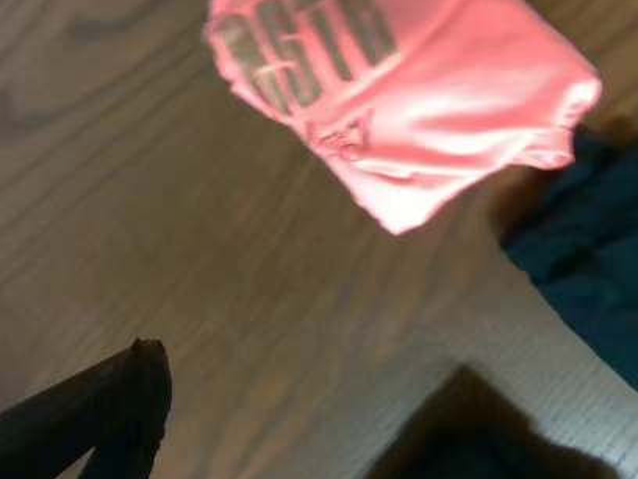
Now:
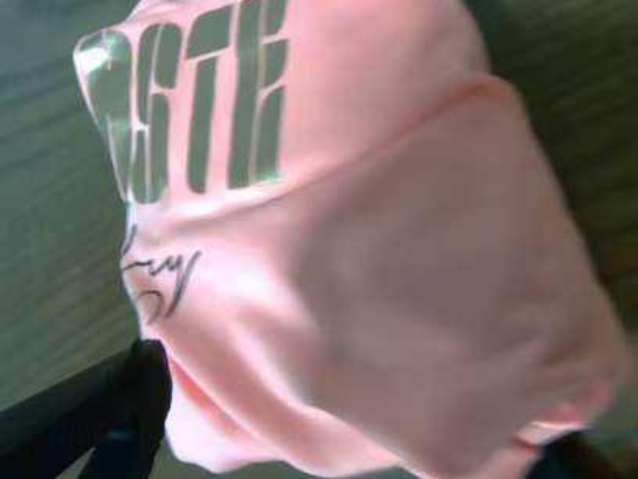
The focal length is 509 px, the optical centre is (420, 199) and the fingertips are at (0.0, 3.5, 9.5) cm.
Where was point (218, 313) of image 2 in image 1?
[399, 133]
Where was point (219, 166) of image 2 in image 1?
[358, 60]
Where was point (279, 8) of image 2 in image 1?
out of view
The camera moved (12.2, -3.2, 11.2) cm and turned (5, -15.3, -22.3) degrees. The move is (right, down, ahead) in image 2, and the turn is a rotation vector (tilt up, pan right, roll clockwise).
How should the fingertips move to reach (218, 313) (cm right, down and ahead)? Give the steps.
Match in image 1: (399, 133)
Lens distortion: small
Without the rotation = (399, 133) rotated by (-5, 15.3, 22.3) degrees = (552, 199)
Parallax in x = 552 - 218 = 334 px
Pixels from centre = 552 - 420 = 132 px
Depth = (focal length × move right - pixels from centre × move ahead) / parallax = (509 × 12.2 - 132 × 11.2) / 334 = (6209.8 - 1478.4) / 334 = 4731.4 / 334 = 14.2 cm
Right of the camera = (x - centre x) × depth / focal length = (218 - 420) × 14.2 / 509 = -5.6 cm
Down from the camera = (y - centre y) × depth / focal length = (313 - 199) × 14.2 / 509 = 3.2 cm
From the fingertips = (right, down, depth) - fingertips = (-5.6, 3.2, 14.2) - (0.0, 3.5, 9.5) = (-5.6, -0.3, 4.7) cm
Would the fingertips close on that exact spot? no
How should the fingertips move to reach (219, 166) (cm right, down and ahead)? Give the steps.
Match in image 1: (358, 60)
Lens distortion: small
Without the rotation = (358, 60) rotated by (-5, 15.3, 22.3) degrees = (540, 117)
Parallax in x = 540 - 219 = 321 px
Pixels from centre = 540 - 420 = 120 px
Depth = (focal length × move right - pixels from centre × move ahead) / parallax = (509 × 12.2 - 120 × 11.2) / 321 = (6209.8 - 1344) / 321 = 4865.8 / 321 = 15.2 cm
Right of the camera = (x - centre x) × depth / focal length = (219 - 420) × 15.2 / 509 = -6.0 cm
Down from the camera = (y - centre y) × depth / focal length = (166 - 199) × 15.2 / 509 = -1.0 cm
From the fingertips = (right, down, depth) - fingertips = (-6.0, -1.0, 15.2) - (0.0, 3.5, 9.5) = (-6.0, -4.5, 5.7) cm
Would the fingertips close on that exact spot? no
